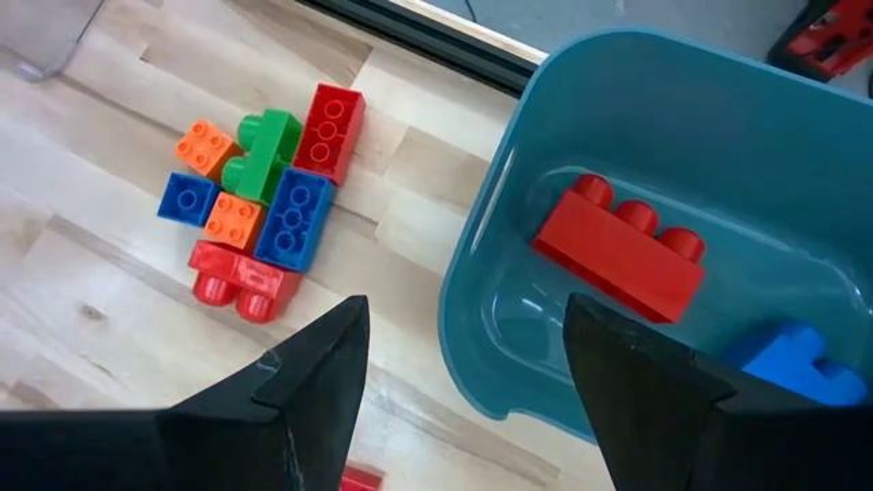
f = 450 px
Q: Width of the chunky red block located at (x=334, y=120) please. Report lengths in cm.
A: approx. 3.5 cm
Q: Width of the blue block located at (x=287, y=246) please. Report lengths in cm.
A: approx. 3.7 cm
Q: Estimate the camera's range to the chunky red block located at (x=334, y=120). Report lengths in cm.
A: approx. 30.5 cm
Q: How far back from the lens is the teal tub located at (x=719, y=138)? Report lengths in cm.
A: approx. 23.7 cm
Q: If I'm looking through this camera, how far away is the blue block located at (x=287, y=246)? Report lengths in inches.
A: approx. 11.8 in
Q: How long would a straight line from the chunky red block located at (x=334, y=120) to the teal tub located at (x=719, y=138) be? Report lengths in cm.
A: approx. 23.4 cm
